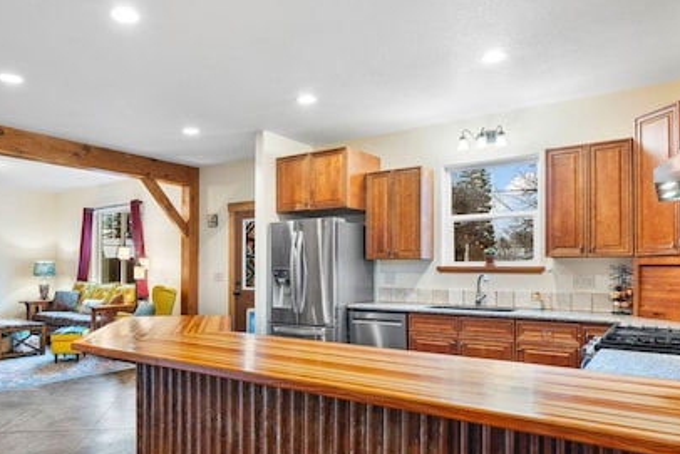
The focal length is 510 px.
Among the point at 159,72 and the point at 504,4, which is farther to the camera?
the point at 159,72

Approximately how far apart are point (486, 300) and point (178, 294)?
4.39 metres

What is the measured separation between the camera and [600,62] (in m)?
3.84

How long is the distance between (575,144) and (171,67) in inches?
126

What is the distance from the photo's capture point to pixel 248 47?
342cm

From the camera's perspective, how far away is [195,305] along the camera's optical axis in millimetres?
6943

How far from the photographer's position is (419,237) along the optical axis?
4845 millimetres

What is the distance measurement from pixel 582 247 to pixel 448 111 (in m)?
1.63

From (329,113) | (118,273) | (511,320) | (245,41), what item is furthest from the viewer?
(118,273)

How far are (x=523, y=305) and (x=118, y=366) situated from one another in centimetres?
455

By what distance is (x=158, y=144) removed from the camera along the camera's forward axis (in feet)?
19.2

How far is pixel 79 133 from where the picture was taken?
5.28 m

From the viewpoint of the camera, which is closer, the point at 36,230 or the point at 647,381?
the point at 647,381

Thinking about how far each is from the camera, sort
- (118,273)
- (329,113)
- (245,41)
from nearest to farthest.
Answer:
(245,41) → (329,113) → (118,273)

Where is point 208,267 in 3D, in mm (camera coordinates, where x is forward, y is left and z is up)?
(6883, 1835, -563)

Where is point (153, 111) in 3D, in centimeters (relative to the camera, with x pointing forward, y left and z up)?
(465, 174, 106)

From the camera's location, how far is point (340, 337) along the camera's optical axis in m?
4.73

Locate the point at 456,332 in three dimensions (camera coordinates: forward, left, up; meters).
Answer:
(4.22, -0.93, -0.87)

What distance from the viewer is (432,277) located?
200 inches

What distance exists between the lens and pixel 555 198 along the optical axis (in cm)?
432

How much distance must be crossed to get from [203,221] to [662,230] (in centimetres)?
524

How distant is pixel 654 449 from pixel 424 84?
3.45 meters

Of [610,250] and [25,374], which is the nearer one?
[610,250]
